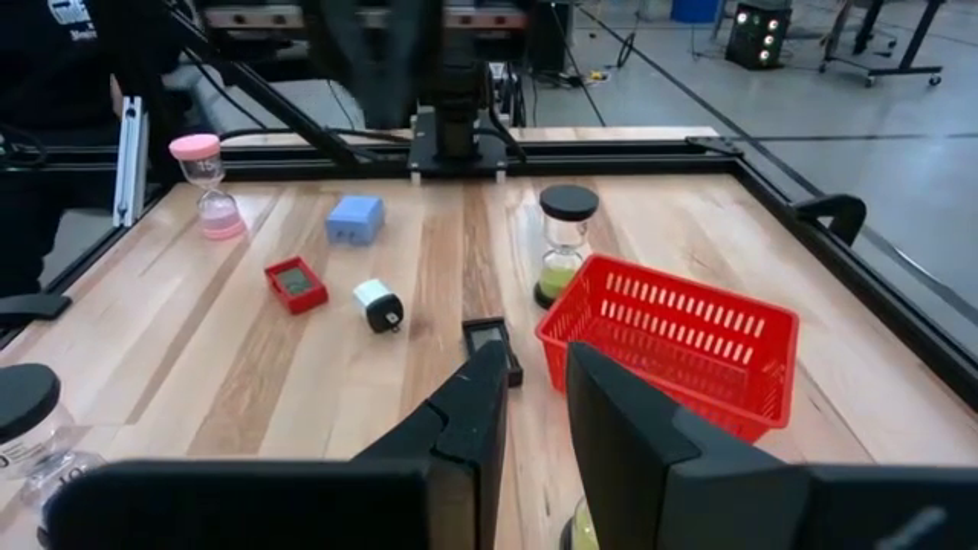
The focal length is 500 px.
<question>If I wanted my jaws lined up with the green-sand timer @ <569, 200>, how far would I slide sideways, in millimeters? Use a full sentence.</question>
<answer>The TCP must translate sideways to align with the green-sand timer @ <569, 200>, by 51 mm right.</answer>
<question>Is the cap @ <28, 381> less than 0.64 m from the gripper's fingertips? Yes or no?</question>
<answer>yes</answer>
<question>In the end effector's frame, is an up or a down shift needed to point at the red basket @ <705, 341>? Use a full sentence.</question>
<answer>For pointing at the red basket @ <705, 341>, the required vertical shift in the end effector's frame is down.</answer>
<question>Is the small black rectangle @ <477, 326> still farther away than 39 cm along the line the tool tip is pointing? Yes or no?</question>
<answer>no</answer>
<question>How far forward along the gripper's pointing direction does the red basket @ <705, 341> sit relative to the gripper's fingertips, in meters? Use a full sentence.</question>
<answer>Depth-wise, along the approach, the red basket @ <705, 341> lies in front of the fingers by 0.246 m.</answer>
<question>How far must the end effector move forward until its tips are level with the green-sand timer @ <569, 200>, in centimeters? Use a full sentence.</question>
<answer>The remaining forward travel before the fingers are even with the green-sand timer @ <569, 200> is 28.6 cm.</answer>
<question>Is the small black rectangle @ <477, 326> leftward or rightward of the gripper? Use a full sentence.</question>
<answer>From the hand's current position, the small black rectangle @ <477, 326> is to the left.</answer>
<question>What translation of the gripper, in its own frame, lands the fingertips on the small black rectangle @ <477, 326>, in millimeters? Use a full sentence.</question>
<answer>Measured from the fingertips in the gripper frame, the small black rectangle @ <477, 326> lies 21 mm left, 121 mm down and 262 mm forward.</answer>
